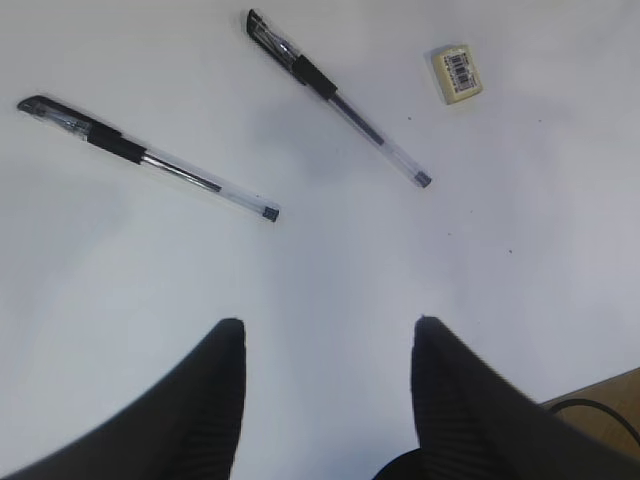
Input: How far must the jaws travel forward to reach the level of the pen at (41, 107)? (in centimetres) Just the number.
Output: 17.0
Input: how far left right up down to get on the pen at (41, 107)
(in centimetres) Just the number. Use signs: + is right and down.
Output: -15.4, -3.5
